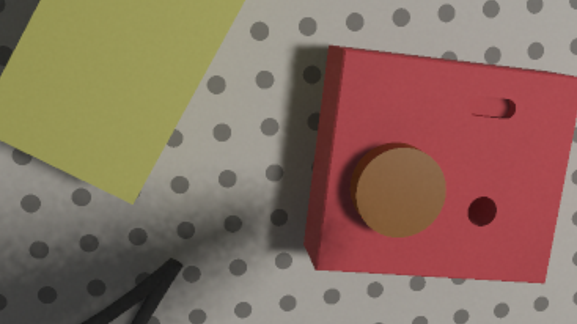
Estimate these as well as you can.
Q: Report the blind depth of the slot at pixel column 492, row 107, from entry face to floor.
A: 0.4cm
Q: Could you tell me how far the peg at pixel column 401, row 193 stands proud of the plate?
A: 0.7cm
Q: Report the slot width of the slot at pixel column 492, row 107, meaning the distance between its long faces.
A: 0.5cm
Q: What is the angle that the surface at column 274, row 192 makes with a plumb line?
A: 90°
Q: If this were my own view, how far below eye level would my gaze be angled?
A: 76°
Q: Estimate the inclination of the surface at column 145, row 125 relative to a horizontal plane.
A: 0°
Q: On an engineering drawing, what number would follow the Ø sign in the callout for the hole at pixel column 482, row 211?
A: 0.8cm
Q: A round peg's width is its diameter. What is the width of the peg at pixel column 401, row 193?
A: 2.3cm
